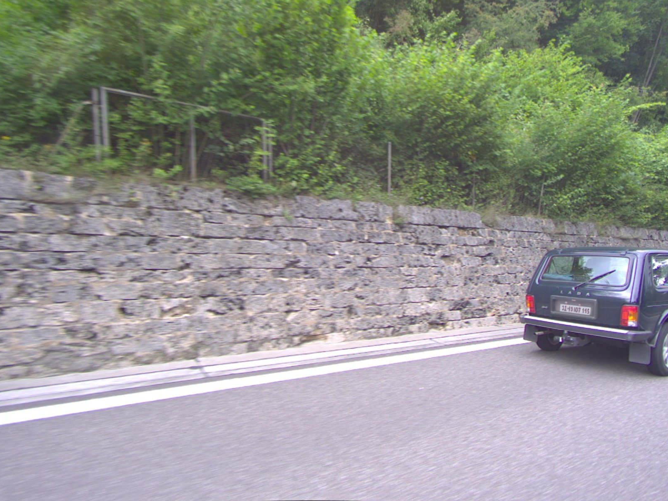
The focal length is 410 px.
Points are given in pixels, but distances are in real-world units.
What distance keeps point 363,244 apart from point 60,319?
460 cm

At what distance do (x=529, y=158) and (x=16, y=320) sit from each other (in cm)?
1075

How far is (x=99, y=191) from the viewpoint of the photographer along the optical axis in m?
5.17

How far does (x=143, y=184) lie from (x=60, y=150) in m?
1.13

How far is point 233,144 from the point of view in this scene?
616 cm

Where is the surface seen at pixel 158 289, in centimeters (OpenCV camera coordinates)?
(-229, 50, 525)

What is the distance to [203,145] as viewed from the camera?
6.37 metres

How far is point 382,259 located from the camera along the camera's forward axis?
24.3 feet

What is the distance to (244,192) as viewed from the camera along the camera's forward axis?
6.22 metres

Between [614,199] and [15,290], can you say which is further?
[614,199]

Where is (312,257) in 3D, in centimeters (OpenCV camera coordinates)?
(-35, 10, 662)

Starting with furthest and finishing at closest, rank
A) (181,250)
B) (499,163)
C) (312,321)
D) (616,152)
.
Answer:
1. (616,152)
2. (499,163)
3. (312,321)
4. (181,250)

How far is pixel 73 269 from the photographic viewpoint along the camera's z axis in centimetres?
478

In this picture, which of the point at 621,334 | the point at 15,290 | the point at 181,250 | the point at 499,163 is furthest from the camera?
the point at 499,163

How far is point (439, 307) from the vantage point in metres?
7.89

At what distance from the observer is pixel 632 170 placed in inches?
495

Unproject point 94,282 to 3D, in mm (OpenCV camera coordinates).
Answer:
(-2893, 364, 4828)

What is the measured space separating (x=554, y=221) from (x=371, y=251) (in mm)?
6221

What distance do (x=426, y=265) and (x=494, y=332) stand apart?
8.12ft

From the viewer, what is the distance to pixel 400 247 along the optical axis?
7.72 meters

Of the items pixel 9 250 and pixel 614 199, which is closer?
pixel 9 250

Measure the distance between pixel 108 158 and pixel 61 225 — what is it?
1.37m

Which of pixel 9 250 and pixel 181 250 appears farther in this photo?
pixel 181 250
